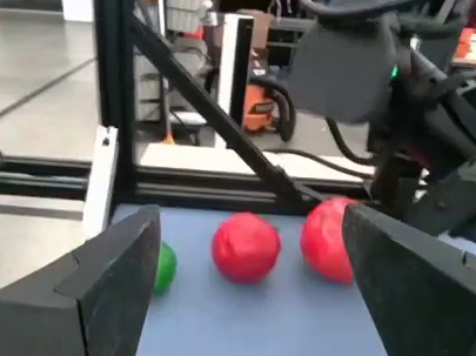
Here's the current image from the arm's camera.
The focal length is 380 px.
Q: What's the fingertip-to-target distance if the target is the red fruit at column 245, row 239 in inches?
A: It measures 10.0 inches.
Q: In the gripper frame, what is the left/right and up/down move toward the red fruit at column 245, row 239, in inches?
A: Go 0.7 inches to the right and 5.6 inches down.
